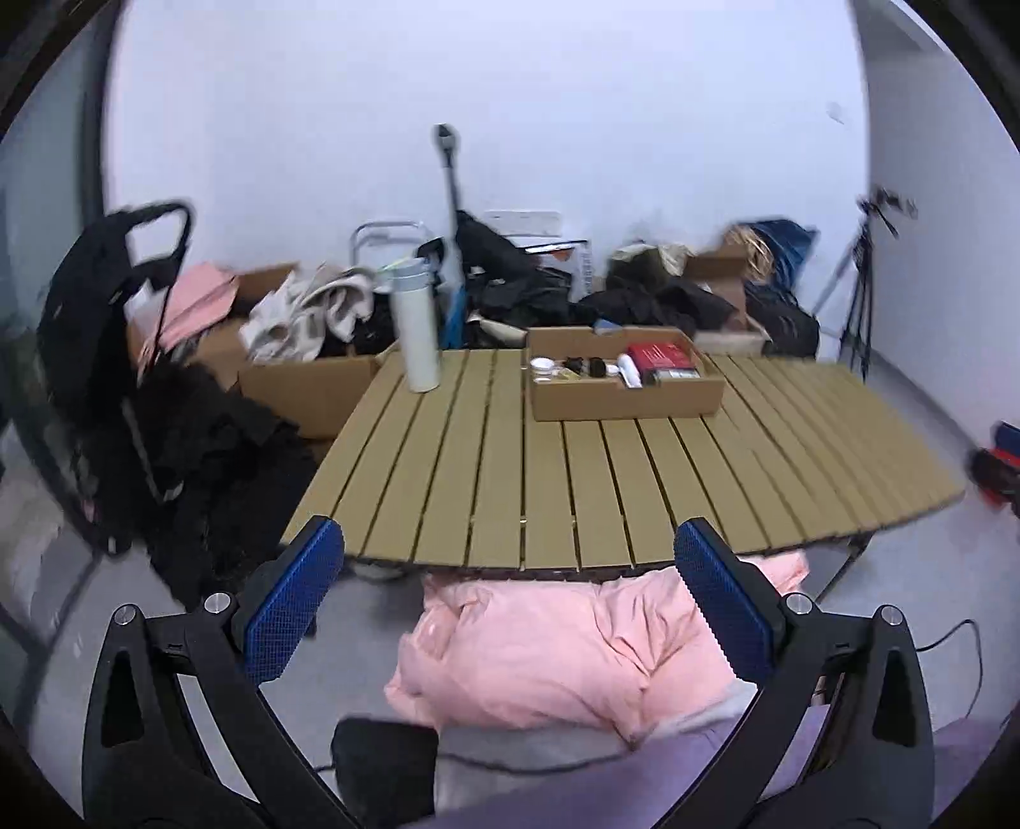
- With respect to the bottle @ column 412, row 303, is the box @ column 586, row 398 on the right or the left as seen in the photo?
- Right.
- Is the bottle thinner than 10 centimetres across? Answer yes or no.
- Yes.
